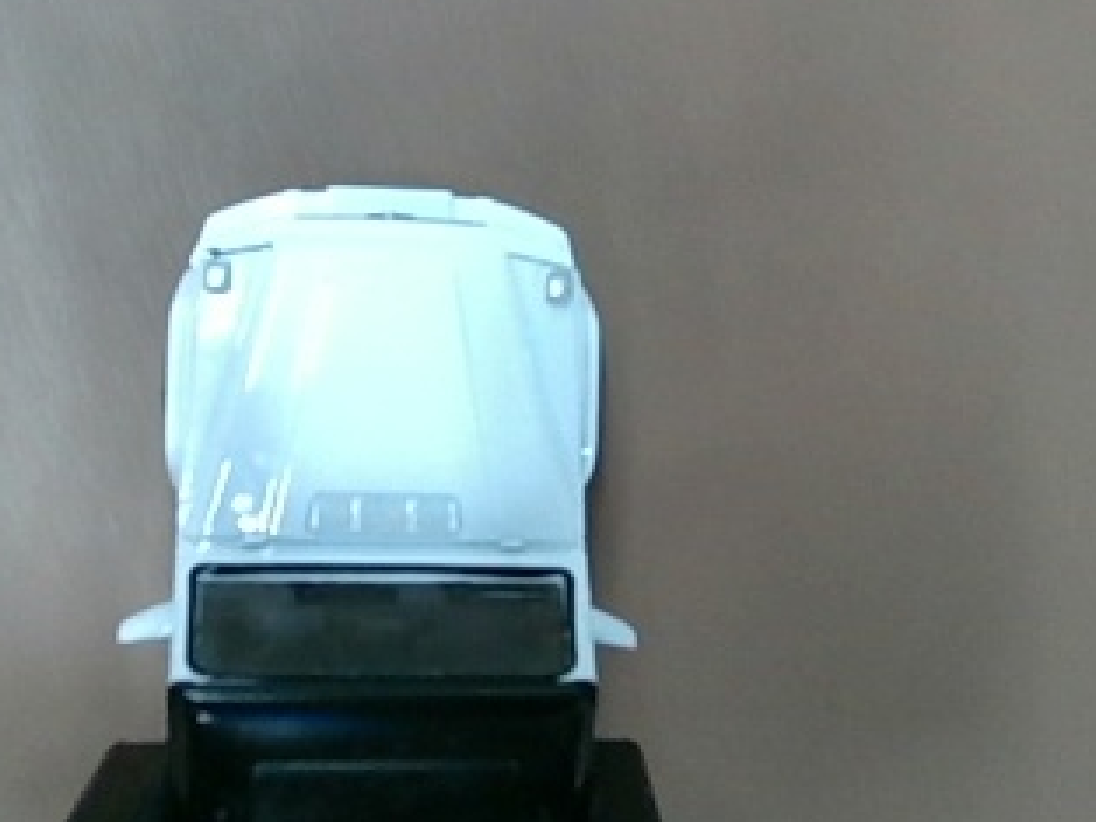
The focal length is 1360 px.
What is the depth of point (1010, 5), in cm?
18.9
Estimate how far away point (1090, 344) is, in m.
0.189
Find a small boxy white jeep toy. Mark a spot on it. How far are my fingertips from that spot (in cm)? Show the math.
Where the fingertips would meet: pixel (370, 811), depth ≈ 16.4 cm
Small boxy white jeep toy: pixel (383, 435), depth ≈ 14.8 cm
Ahead = object depth − fingertip depth = 14.8 − 16.4 = -1.6 cm
Right of the fingertips ≈ 0.2 cm
Down from the fingertips ≈ -4.7 cm
Total distance = √(ahead² + right² + down²) = √((-1.6)² + 0.2² + (-4.7)²) = 5.0 cm
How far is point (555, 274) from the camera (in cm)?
16.0
